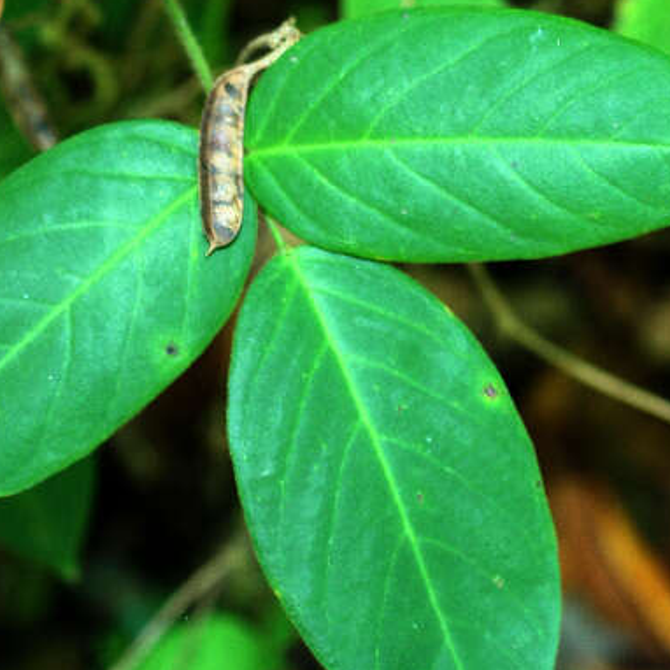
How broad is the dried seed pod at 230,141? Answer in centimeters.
0.5
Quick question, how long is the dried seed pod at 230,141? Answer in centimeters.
2.8
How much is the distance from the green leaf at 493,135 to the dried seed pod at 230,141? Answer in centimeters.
3.5
